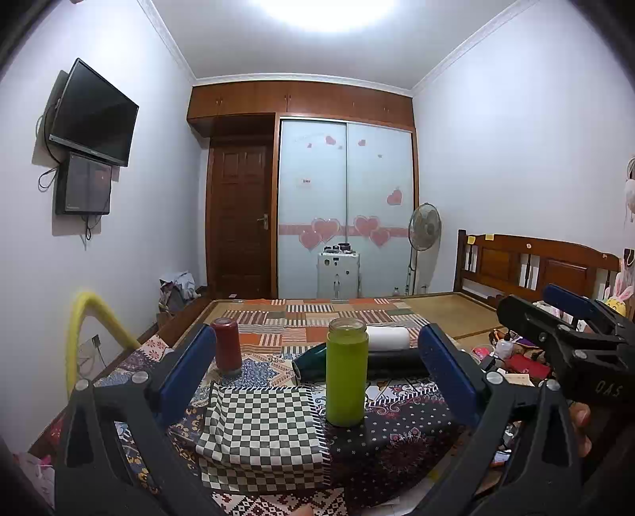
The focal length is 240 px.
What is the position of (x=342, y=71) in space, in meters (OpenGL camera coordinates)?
(0.259, 1.962, -2.055)

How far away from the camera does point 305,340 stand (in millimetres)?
1046

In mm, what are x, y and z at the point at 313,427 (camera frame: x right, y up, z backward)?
(-8, -276, -321)

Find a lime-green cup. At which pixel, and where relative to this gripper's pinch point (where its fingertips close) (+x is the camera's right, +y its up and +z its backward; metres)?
(346,373), offset (0.040, -0.131, -0.183)

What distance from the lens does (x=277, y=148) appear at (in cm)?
225.4

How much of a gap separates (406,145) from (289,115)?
51.85 inches

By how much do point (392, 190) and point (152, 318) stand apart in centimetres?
260.0

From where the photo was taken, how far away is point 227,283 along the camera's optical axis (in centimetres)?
297.8

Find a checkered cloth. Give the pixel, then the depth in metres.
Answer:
(258, 421), 0.331 metres

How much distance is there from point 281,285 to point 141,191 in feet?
5.285

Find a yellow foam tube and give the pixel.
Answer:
(89,300)

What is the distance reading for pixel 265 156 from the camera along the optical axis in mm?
2847

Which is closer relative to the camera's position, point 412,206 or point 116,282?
point 116,282

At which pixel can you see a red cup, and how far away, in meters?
[227, 346], 0.452 meters

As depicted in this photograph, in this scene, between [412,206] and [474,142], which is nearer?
[474,142]

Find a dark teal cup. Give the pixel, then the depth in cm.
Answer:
[310, 363], 45.4 cm

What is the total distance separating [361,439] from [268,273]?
2805 mm

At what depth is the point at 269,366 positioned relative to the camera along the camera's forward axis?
0.523 meters

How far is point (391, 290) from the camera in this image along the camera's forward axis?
2.573 meters

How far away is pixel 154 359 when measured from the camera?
62.4 cm

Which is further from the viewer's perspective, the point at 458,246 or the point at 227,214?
the point at 227,214

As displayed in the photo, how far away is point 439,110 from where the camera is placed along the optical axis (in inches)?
73.24
